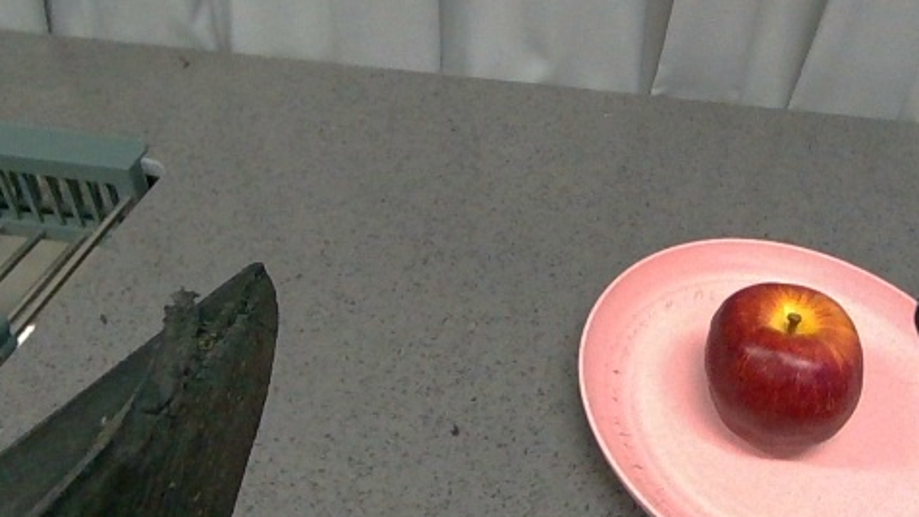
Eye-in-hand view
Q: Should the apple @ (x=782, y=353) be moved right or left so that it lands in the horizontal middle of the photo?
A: Left
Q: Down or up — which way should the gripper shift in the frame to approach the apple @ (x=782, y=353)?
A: Down
